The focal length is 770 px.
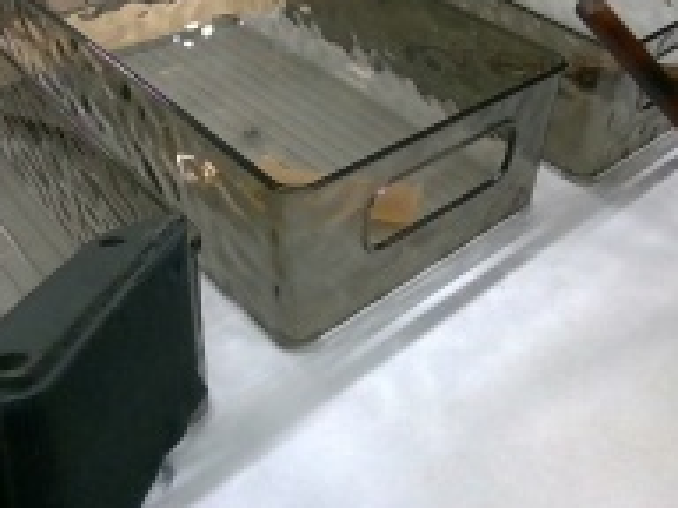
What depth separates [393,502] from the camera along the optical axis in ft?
0.81

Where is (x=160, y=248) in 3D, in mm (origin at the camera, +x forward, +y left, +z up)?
(90, 20, 1)

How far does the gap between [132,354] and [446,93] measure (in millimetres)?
319

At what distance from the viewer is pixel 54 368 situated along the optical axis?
0.07 metres

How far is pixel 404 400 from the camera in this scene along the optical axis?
0.28 meters

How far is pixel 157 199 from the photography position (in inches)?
9.46

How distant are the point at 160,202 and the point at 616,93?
0.22 m

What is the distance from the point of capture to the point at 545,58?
0.32 metres

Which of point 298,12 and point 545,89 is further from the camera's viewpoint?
point 298,12

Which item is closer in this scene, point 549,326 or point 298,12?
point 549,326

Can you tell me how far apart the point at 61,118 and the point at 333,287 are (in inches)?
4.45

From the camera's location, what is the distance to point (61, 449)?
0.232 feet

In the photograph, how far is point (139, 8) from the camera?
1.519 ft

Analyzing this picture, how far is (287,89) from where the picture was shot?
43.6cm

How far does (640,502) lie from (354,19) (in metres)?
0.28

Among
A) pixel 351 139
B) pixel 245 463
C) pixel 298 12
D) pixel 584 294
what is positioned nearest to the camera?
pixel 245 463

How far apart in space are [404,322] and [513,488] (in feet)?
0.26

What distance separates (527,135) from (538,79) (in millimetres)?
28

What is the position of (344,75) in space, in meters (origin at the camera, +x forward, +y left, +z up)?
(0.441, -0.004, 0.104)

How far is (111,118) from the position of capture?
0.33 m

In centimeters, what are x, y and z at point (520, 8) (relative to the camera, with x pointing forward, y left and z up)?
(35.8, -8.8, 11.9)

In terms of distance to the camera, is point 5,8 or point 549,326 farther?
point 5,8

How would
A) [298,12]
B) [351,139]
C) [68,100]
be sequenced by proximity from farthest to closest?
[298,12]
[351,139]
[68,100]
